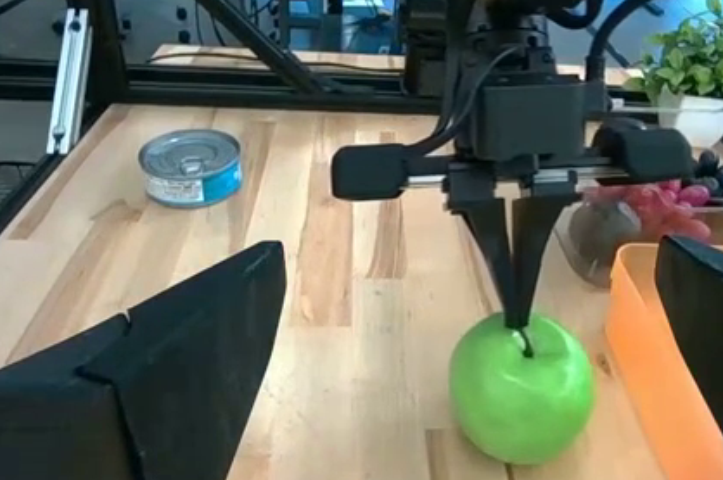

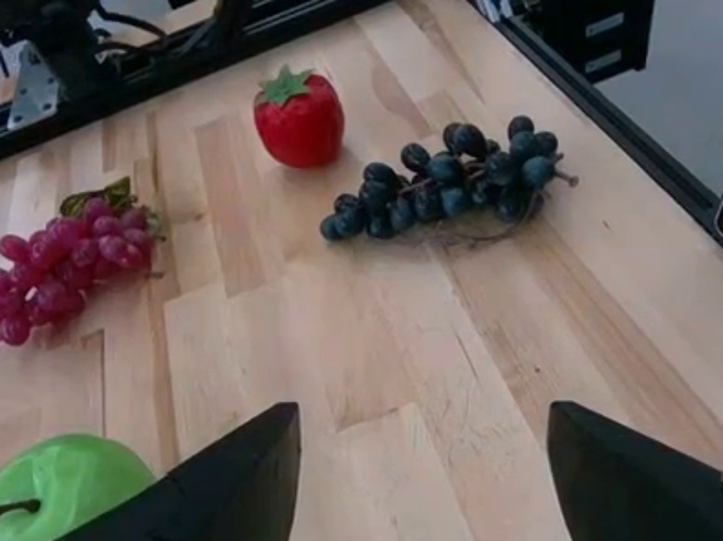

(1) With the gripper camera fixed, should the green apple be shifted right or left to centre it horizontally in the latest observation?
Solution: right
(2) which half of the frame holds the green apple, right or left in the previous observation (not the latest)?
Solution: right
